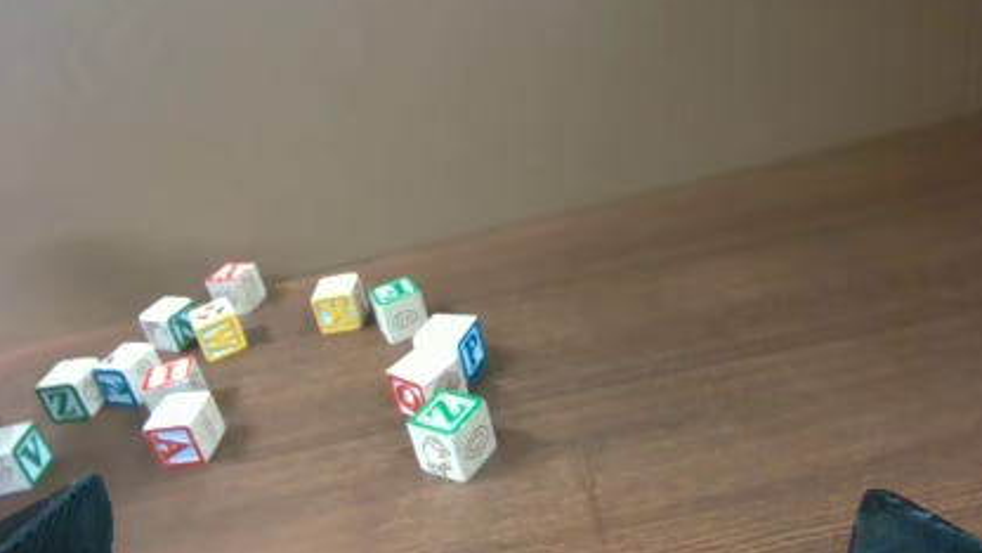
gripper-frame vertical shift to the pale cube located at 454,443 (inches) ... 6.7 down
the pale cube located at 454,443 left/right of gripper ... left
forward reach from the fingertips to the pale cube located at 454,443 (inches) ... 8.9
